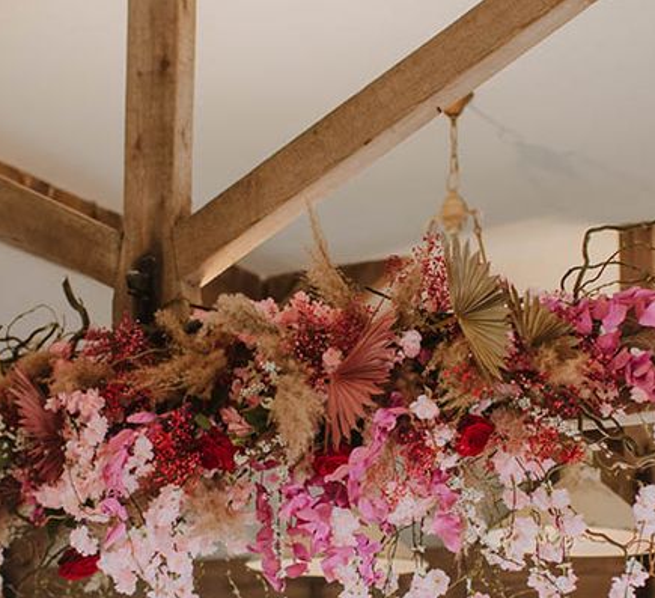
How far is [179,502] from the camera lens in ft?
11.0

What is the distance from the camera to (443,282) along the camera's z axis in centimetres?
327

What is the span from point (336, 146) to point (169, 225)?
16.9 inches

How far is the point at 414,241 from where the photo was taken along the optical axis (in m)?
6.55

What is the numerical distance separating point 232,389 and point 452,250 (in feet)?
1.66

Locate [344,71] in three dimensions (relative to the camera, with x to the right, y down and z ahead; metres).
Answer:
(0.05, -0.66, 5.14)

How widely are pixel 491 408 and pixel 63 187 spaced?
3.02 meters

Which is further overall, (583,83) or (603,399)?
(583,83)

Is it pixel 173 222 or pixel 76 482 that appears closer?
pixel 76 482

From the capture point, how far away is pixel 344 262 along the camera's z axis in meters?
6.79

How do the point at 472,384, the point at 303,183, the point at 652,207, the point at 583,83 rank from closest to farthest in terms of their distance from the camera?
the point at 472,384 < the point at 303,183 < the point at 583,83 < the point at 652,207

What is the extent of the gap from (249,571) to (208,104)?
11.2 ft

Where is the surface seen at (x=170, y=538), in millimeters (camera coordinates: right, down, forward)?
(-301, 460, 3389)

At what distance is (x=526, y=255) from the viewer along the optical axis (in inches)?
264

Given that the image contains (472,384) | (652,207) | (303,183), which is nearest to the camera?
(472,384)

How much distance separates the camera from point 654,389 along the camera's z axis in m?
3.18

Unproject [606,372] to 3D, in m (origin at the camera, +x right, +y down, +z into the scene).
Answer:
(0.51, 0.13, 3.20)

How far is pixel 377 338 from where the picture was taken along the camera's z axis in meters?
3.18

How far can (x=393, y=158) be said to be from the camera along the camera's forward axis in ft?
18.9

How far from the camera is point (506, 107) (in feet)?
17.7

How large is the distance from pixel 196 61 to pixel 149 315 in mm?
1224

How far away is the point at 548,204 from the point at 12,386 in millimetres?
3072

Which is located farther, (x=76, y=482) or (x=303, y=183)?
(x=303, y=183)
